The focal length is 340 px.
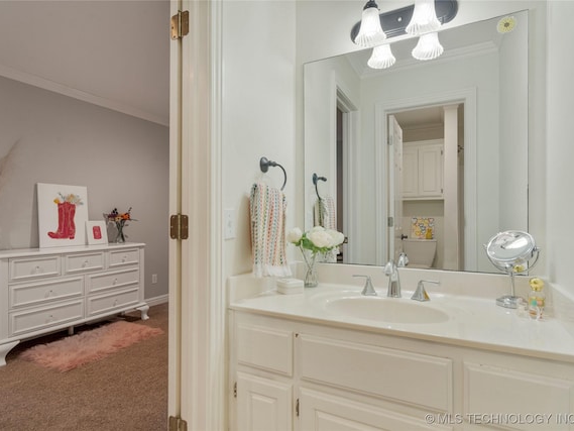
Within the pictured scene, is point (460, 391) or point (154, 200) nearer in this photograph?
point (460, 391)

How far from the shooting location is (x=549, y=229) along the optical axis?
1297 millimetres

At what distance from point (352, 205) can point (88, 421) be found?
1.89 meters

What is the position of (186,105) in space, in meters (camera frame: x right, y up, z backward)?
(-0.39, 0.43, -1.32)

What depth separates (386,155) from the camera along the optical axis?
1.77m

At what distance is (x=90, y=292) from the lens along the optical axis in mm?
3249

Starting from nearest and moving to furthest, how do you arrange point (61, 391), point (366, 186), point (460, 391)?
point (460, 391), point (366, 186), point (61, 391)

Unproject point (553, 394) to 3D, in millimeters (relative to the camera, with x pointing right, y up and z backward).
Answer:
(682, -458, -873)

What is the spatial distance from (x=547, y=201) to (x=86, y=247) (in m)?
3.54

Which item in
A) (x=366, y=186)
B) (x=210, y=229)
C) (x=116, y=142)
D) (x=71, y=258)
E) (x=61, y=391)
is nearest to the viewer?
(x=210, y=229)

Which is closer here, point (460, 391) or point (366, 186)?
point (460, 391)

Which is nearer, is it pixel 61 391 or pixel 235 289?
pixel 235 289

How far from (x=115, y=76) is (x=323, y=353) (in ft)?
10.4

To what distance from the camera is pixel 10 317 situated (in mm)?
2654

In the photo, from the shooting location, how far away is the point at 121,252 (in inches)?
140

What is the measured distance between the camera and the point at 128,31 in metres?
2.43

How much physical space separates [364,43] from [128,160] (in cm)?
334

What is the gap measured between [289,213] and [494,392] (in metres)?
1.19

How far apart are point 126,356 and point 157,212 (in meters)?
2.19

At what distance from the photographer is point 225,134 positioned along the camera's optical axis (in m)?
1.35

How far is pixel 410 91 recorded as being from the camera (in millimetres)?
1683

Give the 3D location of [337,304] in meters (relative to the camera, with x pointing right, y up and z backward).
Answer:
(0.22, -0.39, -1.48)

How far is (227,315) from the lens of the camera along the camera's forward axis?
4.46ft
